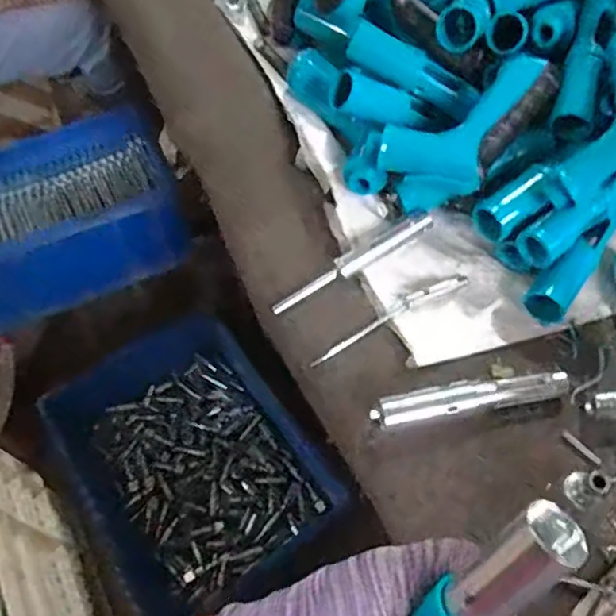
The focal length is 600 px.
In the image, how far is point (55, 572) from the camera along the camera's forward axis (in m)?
0.799

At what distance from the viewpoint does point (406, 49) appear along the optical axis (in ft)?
1.529

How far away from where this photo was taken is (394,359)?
1.353ft

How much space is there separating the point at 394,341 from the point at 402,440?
0.070 meters

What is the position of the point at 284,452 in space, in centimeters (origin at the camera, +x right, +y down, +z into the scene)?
(-3.7, 23.1, 95.8)

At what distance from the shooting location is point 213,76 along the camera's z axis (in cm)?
53.5

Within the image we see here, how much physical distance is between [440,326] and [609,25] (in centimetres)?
25.0

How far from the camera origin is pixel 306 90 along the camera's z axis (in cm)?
50.4

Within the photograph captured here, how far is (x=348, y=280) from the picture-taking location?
44.4cm

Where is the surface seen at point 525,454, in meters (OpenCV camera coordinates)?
(0.140, 0.094, 0.380)

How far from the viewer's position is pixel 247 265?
1.550 feet

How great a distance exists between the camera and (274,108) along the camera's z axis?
509 millimetres

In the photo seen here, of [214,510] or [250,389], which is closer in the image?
[214,510]

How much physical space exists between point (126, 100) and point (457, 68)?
30.78 inches

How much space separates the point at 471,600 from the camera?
229mm

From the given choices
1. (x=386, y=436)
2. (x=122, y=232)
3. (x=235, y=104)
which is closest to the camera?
(x=386, y=436)

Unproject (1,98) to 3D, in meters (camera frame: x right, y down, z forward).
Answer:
(-0.617, -0.423, 1.228)

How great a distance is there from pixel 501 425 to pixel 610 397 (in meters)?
0.071

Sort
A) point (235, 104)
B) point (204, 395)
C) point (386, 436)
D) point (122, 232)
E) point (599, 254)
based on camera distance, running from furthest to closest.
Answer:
point (204, 395) > point (122, 232) > point (235, 104) > point (599, 254) > point (386, 436)

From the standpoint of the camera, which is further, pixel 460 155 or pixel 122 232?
pixel 122 232

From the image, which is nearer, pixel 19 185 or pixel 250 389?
pixel 19 185

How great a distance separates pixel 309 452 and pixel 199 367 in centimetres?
24.6

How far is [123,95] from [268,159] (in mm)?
707
